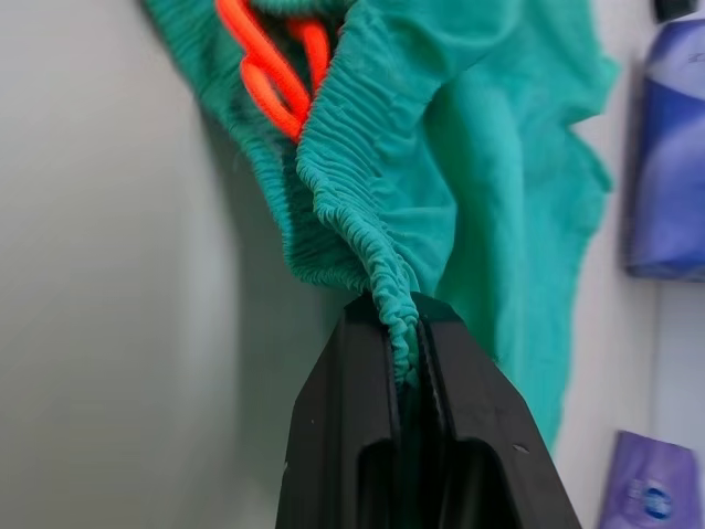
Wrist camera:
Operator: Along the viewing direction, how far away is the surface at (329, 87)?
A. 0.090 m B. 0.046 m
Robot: A. 0.090 m
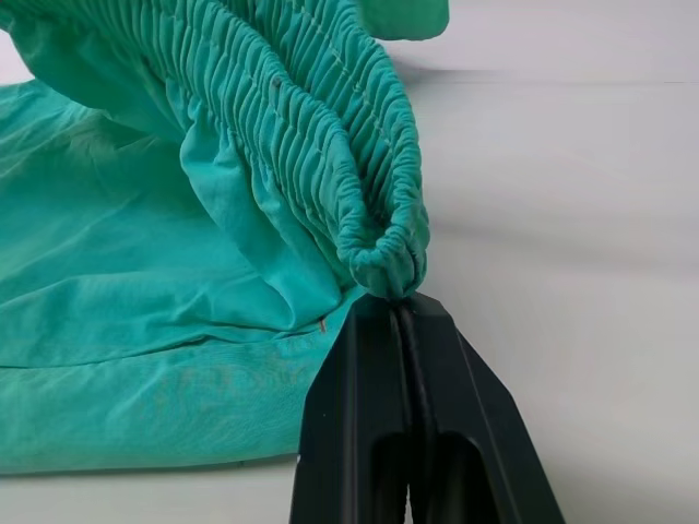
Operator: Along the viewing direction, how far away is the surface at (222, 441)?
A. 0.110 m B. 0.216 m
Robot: A. 0.110 m
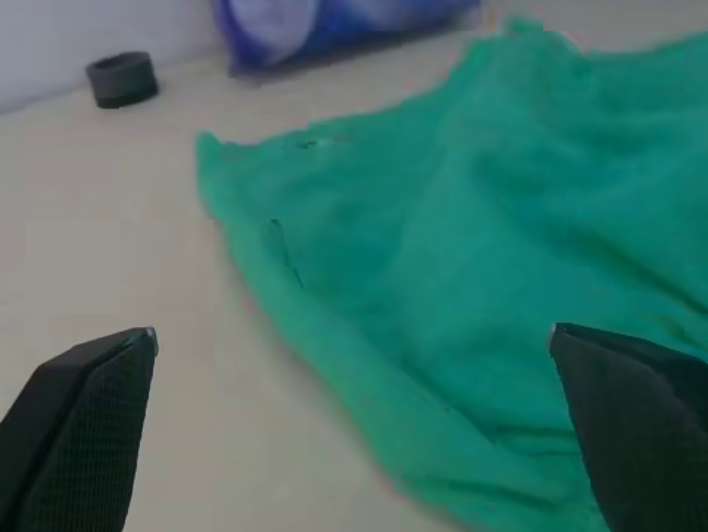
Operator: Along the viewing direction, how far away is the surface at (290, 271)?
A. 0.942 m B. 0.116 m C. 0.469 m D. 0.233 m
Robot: D. 0.233 m
